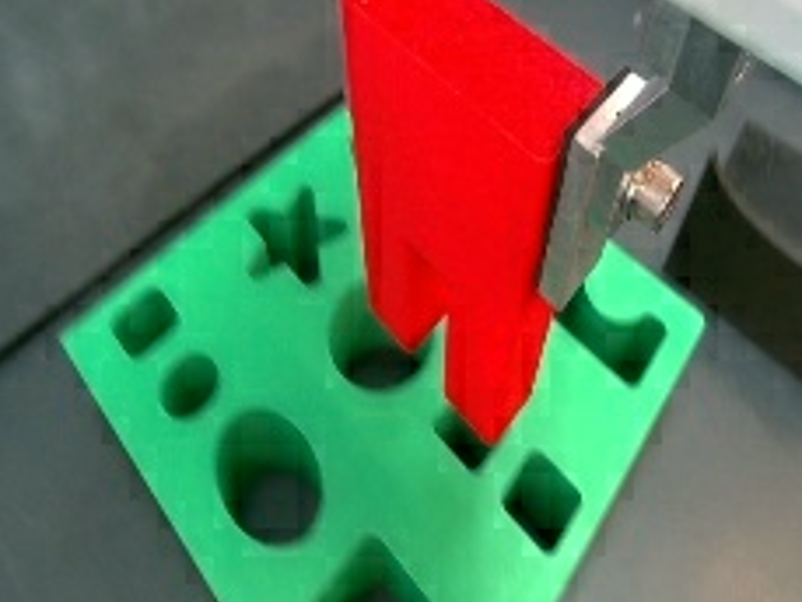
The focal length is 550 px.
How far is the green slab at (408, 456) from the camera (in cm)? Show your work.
True size ~ 23.9 cm
Opposite edges: (112, 294), (582, 552)
Size in pixels = sqrt((582 - 112)**2 + (552 - 294)**2) = 536 px
Distance from the camera = focal length * true size / size in pixels = 550 * 23.9 / 536 = 24.5 cm
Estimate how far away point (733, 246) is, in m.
0.314
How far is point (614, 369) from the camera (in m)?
0.301
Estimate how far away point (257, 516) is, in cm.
27.1
